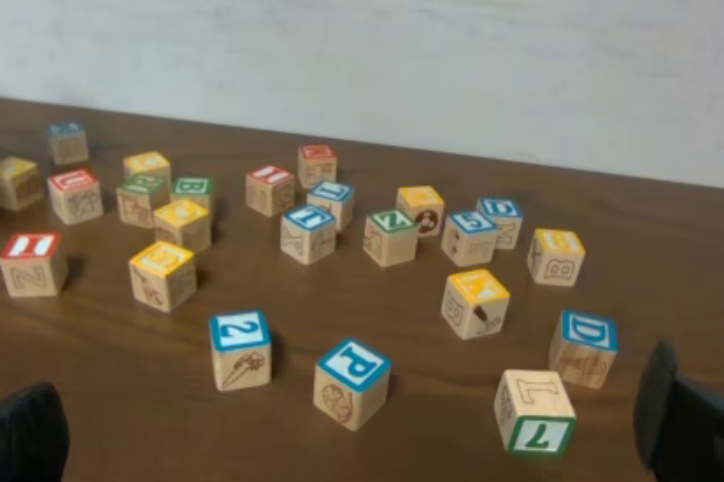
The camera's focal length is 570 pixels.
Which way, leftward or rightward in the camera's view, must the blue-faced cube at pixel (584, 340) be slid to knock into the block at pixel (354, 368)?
leftward

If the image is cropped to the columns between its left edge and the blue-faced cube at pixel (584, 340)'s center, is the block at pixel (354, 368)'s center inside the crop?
yes

